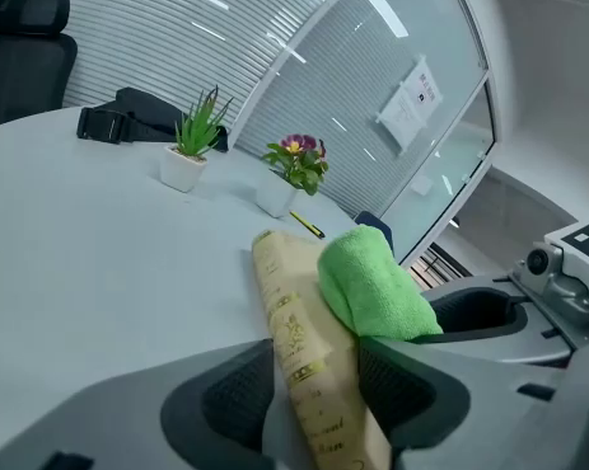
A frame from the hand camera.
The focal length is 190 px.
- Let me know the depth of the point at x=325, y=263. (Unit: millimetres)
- 108 millimetres.
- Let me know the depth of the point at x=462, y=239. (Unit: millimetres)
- 3491 millimetres.
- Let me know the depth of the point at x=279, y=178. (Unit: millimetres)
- 310 millimetres.
